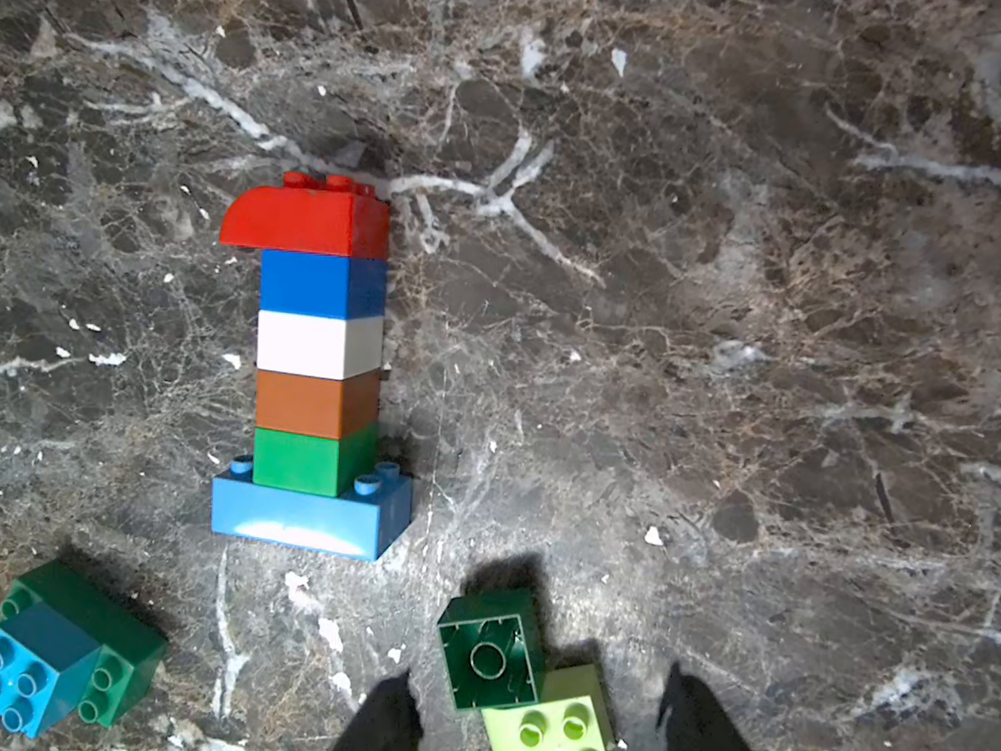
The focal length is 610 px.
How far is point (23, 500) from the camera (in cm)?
27.2
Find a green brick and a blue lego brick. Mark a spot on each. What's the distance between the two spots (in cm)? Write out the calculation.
Green brick: pixel (549, 739), depth ≈ 22.0 cm
Blue lego brick: pixel (36, 664), depth ≈ 23.4 cm
Difference in the image plane ≈ 19.8 cm
Depth difference = 23.4 - 22.0 = 1.4 cm
Total distance = sqrt(difference in the image plane^2 + depth difference^2) = sqrt(19.8^2 + 1.4^2) = 19.8 cm
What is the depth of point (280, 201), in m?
0.20
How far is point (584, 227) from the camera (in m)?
0.22
